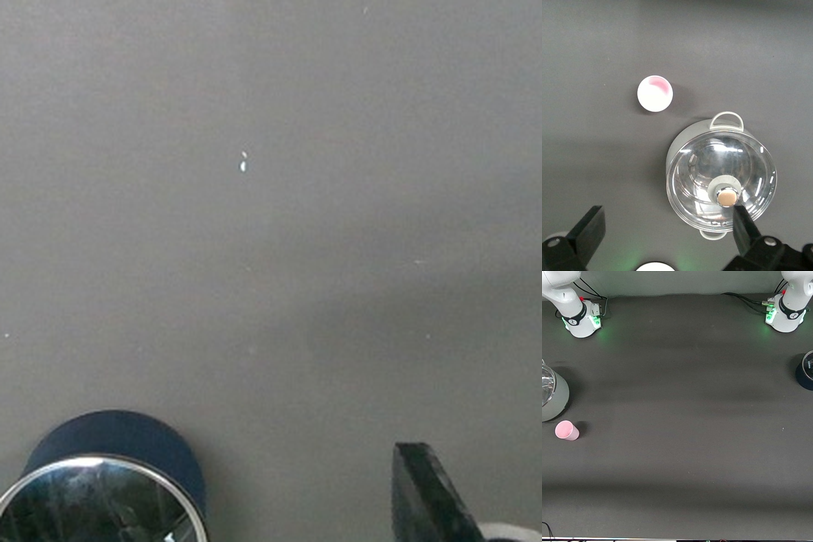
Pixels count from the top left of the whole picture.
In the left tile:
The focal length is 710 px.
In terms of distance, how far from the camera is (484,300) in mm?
601

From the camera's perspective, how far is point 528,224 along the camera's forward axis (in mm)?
587

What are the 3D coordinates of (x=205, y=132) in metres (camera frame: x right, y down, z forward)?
(-0.052, -0.108, 0.548)

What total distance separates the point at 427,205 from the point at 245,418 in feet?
0.77

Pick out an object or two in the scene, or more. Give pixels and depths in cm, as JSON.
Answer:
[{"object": "blue saucepan", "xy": [120, 443], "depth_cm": 56.3}]

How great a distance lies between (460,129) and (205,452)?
1.121 feet

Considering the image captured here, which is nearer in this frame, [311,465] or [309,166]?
[309,166]

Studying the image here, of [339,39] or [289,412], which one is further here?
[289,412]

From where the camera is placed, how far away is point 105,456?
0.54m

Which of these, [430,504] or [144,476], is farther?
[144,476]

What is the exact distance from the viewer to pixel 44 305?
574 millimetres

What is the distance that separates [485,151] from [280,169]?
0.16 metres

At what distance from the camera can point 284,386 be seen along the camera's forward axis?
23.94 inches

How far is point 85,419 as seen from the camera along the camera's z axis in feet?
1.95

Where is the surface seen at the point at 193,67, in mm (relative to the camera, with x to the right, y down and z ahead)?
(-59, -156, 534)

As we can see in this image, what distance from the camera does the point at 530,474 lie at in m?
0.65

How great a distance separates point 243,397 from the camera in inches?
23.94

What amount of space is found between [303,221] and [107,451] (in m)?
0.23
